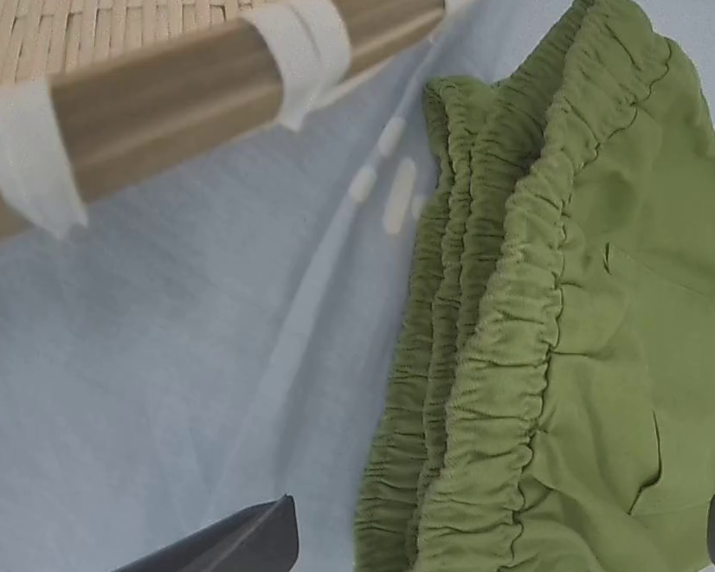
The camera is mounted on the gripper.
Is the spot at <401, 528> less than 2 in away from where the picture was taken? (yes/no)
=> No.
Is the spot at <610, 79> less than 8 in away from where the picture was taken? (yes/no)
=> Yes.
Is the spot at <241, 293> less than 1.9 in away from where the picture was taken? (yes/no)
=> No.
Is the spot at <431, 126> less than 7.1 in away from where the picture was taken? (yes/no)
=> Yes.
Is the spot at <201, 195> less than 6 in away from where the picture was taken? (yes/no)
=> Yes.
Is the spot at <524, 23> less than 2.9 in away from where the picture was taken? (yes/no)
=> No.
